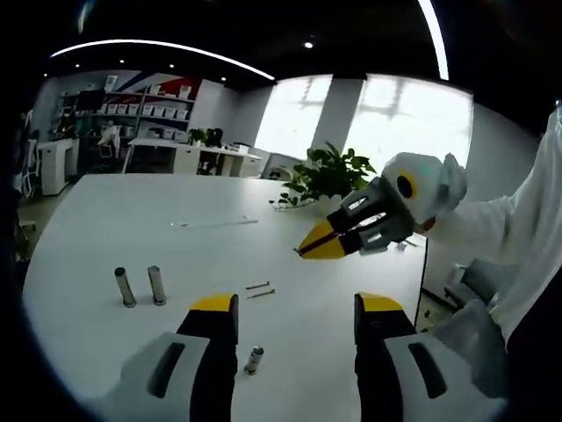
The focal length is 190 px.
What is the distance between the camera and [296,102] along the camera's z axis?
129.90 inches

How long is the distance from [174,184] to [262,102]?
13.703 ft

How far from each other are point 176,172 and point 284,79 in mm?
3099

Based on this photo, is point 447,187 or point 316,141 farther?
point 316,141

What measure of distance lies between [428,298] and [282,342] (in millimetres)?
2491

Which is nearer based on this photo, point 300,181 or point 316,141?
point 300,181

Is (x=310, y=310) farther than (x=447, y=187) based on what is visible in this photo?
Yes

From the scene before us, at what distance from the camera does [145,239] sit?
1.072ft

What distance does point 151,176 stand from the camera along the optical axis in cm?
72.6

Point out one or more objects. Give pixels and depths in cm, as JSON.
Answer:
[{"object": "potted plant", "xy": [329, 176], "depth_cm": 85.4}]

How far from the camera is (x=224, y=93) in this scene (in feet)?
14.186

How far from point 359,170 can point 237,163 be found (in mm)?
2781

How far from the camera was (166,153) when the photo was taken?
3.125m

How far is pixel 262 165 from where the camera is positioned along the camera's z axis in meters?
3.796

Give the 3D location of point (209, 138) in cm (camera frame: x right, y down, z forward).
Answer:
(-162.2, -147.4, 312.0)

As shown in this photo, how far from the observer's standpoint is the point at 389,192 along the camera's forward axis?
19.4cm

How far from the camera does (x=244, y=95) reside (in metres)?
4.461

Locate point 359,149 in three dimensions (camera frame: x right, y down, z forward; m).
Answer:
(0.973, -0.964, 2.490)
